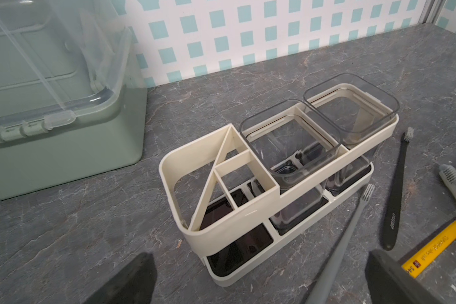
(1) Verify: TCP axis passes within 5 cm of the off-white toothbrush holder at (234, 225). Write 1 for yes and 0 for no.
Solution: 1
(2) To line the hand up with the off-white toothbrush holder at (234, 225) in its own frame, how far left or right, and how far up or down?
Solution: It's 0.017 m left and 0.033 m down in the gripper's frame.
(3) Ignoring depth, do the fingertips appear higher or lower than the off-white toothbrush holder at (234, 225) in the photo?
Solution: The fingertips are lower in the photo.
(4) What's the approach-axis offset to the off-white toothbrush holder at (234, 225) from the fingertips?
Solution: It's 0.051 m.
